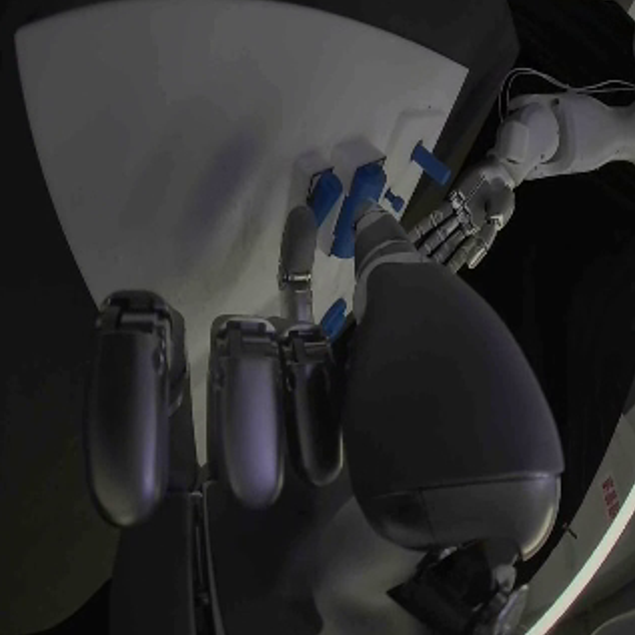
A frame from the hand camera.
Is point (191, 69) nearer to the point the photo was taken from than point (219, 119)? Write 1 for yes and 0 for no.
1
Point (283, 93) — depth, in cm?
10
From where the camera is, is point (161, 93) the more distant one compared to point (129, 249)? Write 1 for yes and 0 for no.
0
What distance separates point (175, 121) from the camera, in cm?
8
Quick one: depth of point (127, 215), in cm?
8
Tell me how far it is between point (283, 93) and point (175, 121). Give it in cm.
5
